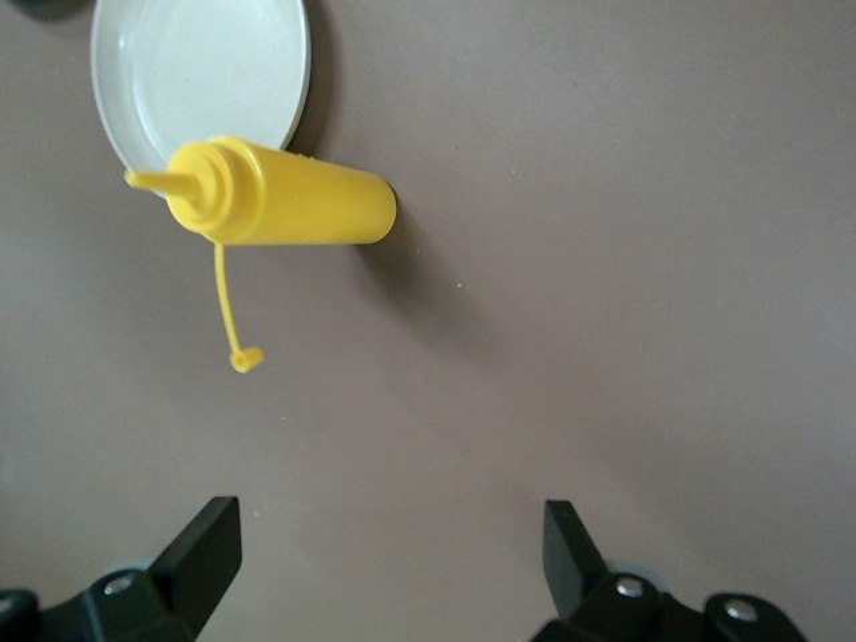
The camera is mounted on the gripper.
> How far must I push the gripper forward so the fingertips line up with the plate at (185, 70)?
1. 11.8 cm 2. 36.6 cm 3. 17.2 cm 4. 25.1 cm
4.
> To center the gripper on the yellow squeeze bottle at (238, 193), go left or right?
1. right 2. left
2.
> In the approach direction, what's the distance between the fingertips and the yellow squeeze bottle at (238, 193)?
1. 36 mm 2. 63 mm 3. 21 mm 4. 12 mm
2.
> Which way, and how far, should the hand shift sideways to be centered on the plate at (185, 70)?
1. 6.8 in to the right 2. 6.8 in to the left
2.
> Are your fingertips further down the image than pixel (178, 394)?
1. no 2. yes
2.
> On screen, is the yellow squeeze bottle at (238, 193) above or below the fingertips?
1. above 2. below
1.
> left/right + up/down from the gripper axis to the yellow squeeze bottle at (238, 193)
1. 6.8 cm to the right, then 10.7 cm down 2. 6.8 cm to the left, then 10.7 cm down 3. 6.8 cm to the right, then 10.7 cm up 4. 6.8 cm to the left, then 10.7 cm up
4.
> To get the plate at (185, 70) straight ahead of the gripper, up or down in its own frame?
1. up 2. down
1.
